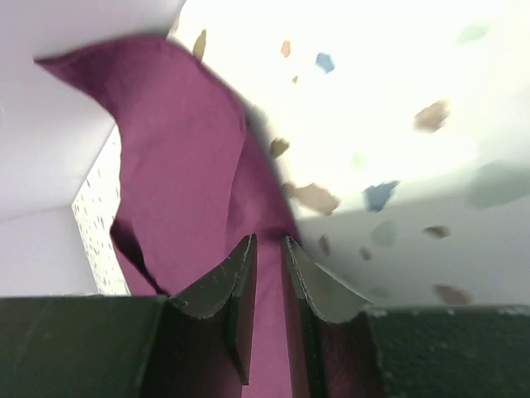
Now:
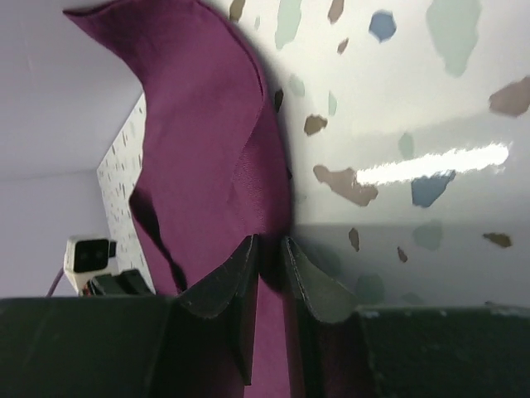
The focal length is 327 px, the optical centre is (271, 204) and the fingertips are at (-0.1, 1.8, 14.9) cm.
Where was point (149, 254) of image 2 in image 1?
[133, 284]
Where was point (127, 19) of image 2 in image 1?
[97, 62]
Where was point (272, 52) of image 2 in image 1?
[235, 86]
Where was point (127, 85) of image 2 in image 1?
[99, 120]
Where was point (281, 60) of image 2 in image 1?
[243, 92]
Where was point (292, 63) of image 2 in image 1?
[253, 95]
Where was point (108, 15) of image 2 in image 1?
[78, 60]
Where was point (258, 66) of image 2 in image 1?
[229, 96]
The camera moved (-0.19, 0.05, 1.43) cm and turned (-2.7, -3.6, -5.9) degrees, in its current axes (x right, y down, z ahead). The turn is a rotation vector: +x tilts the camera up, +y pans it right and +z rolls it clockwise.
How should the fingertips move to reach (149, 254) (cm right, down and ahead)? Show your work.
Same point in image 1: (133, 284)
Lens distortion: small
Without the rotation = (133, 284) rotated by (2.7, 3.6, 5.9) degrees = (151, 253)
Disparity in x = 151 - 149 = 2 px, too small to triangulate
Depth by eye ≈ 35.1 cm
Right of the camera ≈ -13.2 cm
Down from the camera ≈ 5.5 cm
Offset = (right, down, depth) - fingertips = (-13.2, 5.5, 35.1) - (-0.1, 1.8, 14.9) = (-13.1, 3.7, 20.2) cm
Would the fingertips close on that exact spot? no
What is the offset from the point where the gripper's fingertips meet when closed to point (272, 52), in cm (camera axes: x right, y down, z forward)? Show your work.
Same point in image 1: (235, 86)
Lens distortion: small
Without the rotation = (235, 86) rotated by (2.7, 3.6, 5.9) degrees = (268, 67)
Disparity in y = 67 - 52 = 15 px
Pixels from centre = 67 - 204 = -137 px
Depth = (focal length * move down - pixels from centre * move ahead) / disparity = (327 * 0.05 - (-137) * 1.43) / 15 = (16.35 - (-195.91)) / 15 = 212.26 / 15 = 14.2 cm
Right of the camera = (x - centre x) * depth / focal length = (272 - 271) * 14.2 / 327 = 0.0 cm
Down from the camera = (y - centre y) * depth / focal length = (52 - 204) * 14.2 / 327 = -6.6 cm
Offset = (right, down, depth) - fingertips = (0.0, -6.6, 14.2) - (-0.1, 1.8, 14.9) = (0.1, -8.4, -0.7) cm
Would the fingertips close on that exact spot? no
